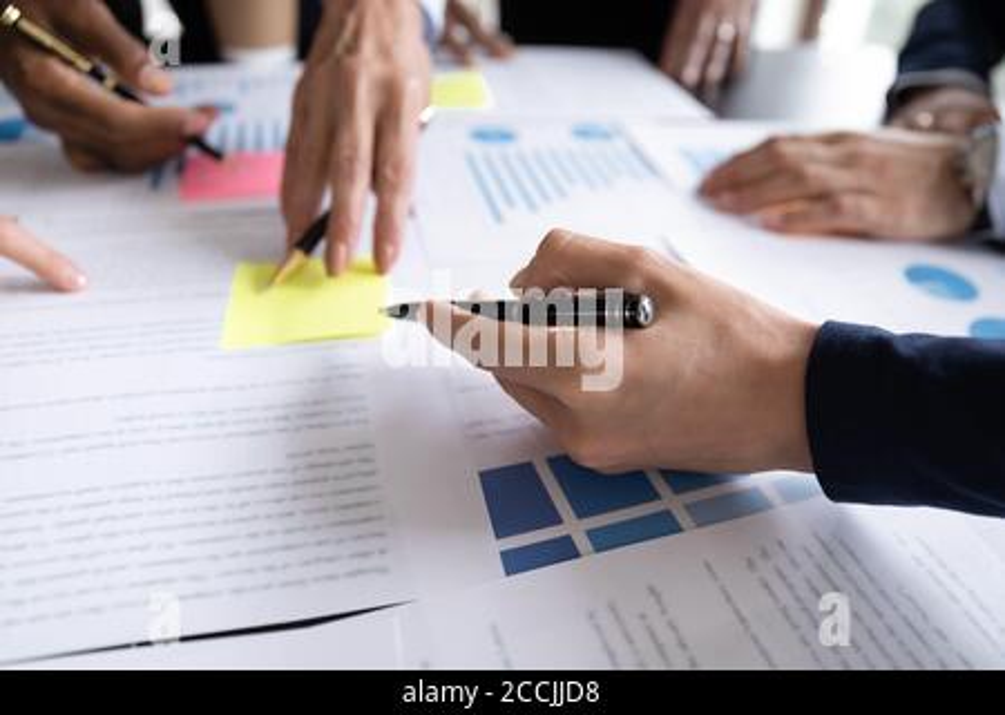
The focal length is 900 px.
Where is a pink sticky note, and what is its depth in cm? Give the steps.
Position in the image: (233, 177)
Edge pixels: (182, 184), (282, 173)
Apparent size = sqrt((282 - 182)^2 + (184 - 173)^2) = 101 px
Real size: about 6.8 cm
Depth = focal length * real size / apparent size = 900 * 6.8 / 101 = 60.6 cm
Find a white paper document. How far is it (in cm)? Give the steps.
Position in the image: (532, 186)
Edge pixels: (416, 195), (662, 177)
Apparent size = sqrt((662 - 416)^2 + (195 - 177)^2) = 247 px
Real size: about 16.5 cm
Depth = focal length * real size / apparent size = 900 * 16.5 / 247 = 60.1 cm
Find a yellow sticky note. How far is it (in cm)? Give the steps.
Position in the image: (302, 307)
Edge pixels: (226, 316), (385, 298)
Apparent size = sqrt((385 - 226)^2 + (316 - 298)^2) = 160 px
Real size: about 8.5 cm
Depth = focal length * real size / apparent size = 900 * 8.5 / 160 = 47.8 cm
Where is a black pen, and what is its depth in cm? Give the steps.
Position in the image: (557, 309)
Edge pixels: (383, 311), (655, 309)
Apparent size = sqrt((655 - 383)^2 + (311 - 309)^2) = 272 px
Real size: about 11.6 cm
Depth = focal length * real size / apparent size = 900 * 11.6 / 272 = 38.4 cm
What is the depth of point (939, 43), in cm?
72.4
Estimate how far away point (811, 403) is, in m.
0.37
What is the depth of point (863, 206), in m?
0.57
